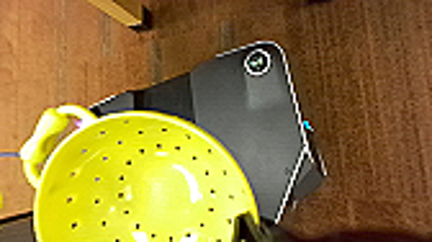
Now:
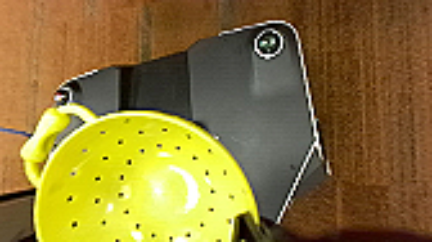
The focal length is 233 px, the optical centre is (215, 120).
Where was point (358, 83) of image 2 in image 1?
[360, 102]
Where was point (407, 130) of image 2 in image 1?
[414, 146]
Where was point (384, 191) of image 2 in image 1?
[397, 209]
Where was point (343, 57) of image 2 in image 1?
[342, 79]
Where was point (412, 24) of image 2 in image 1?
[408, 42]
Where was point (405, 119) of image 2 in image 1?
[410, 136]
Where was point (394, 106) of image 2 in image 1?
[398, 124]
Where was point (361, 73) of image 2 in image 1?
[361, 92]
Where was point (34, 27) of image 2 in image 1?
[60, 67]
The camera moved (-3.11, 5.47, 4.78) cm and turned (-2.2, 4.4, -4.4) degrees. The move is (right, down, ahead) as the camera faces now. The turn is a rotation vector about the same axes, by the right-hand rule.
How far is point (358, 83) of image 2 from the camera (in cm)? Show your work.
Match in image 1: (360, 102)
Lens distortion: small
With the camera's turn undone = (360, 102) rotated by (2.2, -4.4, 4.4) degrees = (338, 104)
Parallax in y = 104 − 83 = 21 px
Pixels from centre = 104 − 120 = -16 px
Depth = (focal length × move down − pixels from centre × move ahead) / parallax = (233 × 5.47 − (-16) × 4.78) / 21 = (1274.51 − (-76.48)) / 21 = 1350.99 / 21 = 64.3 cm
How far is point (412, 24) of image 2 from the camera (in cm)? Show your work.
Match in image 1: (408, 42)
Lens distortion: small
With the camera's turn undone = (408, 42) rotated by (2.2, -4.4, 4.4) degrees = (387, 51)
Parallax in y = 51 − 24 = 27 px
Pixels from centre = 51 − 120 = -69 px
Depth = (focal length × move down − pixels from centre × move ahead) / parallax = (233 × 5.47 − (-69) × 4.78) / 27 = (1274.51 − (-329.82)) / 27 = 1604.33 / 27 = 59.4 cm
